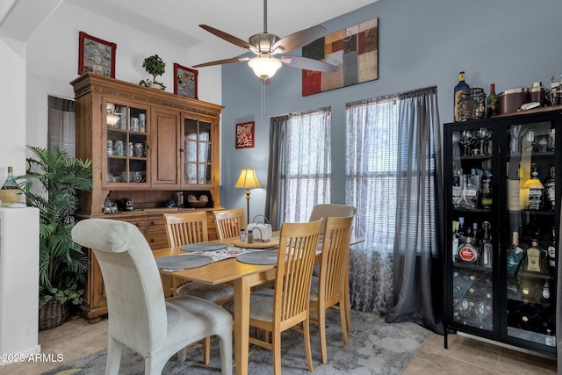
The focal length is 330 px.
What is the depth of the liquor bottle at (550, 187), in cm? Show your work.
Edges: (550, 165), (550, 209)
Physical size ~ 29.0 cm
Size in pixels = 209 - 165 = 44 px
Depth = focal length * physical size / size in pixels = 330 * 29.0 / 44 = 217.5 cm
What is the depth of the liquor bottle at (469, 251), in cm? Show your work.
Edges: (468, 236), (468, 262)
Physical size ~ 19.8 cm
Size in pixels = 262 - 236 = 26 px
Depth = focal length * physical size / size in pixels = 330 * 19.8 / 26 = 251.3 cm
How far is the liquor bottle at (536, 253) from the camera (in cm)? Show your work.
Edges: (534, 238), (535, 272)
Physical size ~ 23.4 cm
Size in pixels = sqrt((535 - 534)**2 + (272 - 238)**2) = 34 px
Depth = focal length * physical size / size in pixels = 330 * 23.4 / 34 = 227.1 cm
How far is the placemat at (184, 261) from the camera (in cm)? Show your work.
Edges: (156, 265), (212, 259)
Physical size ~ 33.6 cm
Size in pixels = sqrt((212 - 156)**2 + (265 - 259)**2) = 56 px
Depth = focal length * physical size / size in pixels = 330 * 33.6 / 56 = 198.0 cm
